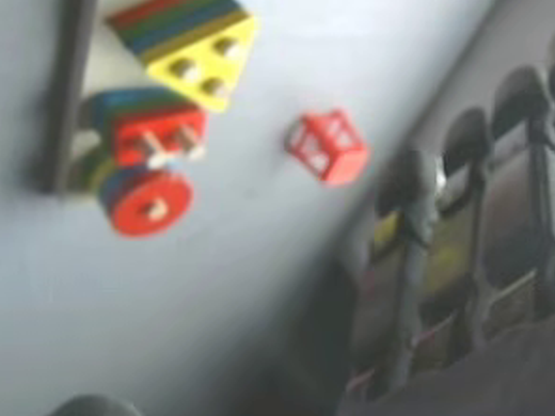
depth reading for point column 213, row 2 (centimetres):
22.9
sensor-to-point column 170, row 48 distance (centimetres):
22.4
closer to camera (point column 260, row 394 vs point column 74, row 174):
point column 74, row 174
